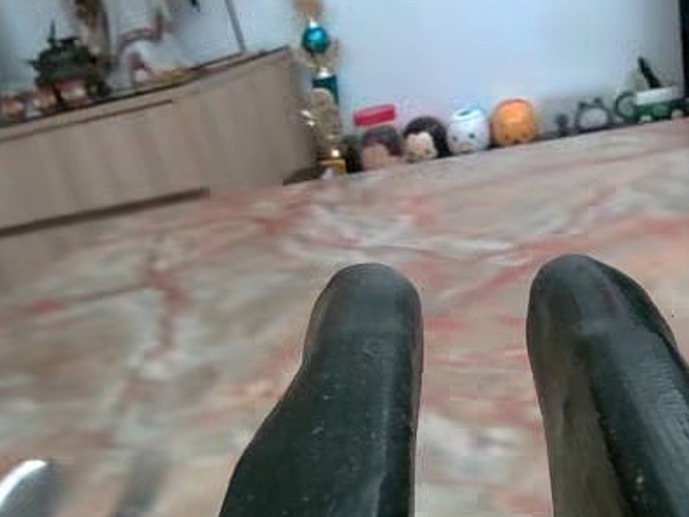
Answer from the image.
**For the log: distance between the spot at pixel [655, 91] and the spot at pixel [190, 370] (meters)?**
about 1.25 m

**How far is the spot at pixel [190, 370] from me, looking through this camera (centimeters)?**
about 53 cm

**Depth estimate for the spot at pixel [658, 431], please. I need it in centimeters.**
about 6 cm

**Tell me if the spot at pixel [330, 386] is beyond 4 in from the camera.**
no

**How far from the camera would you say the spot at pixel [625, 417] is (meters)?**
about 0.06 m

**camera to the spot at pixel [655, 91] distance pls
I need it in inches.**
about 56 in

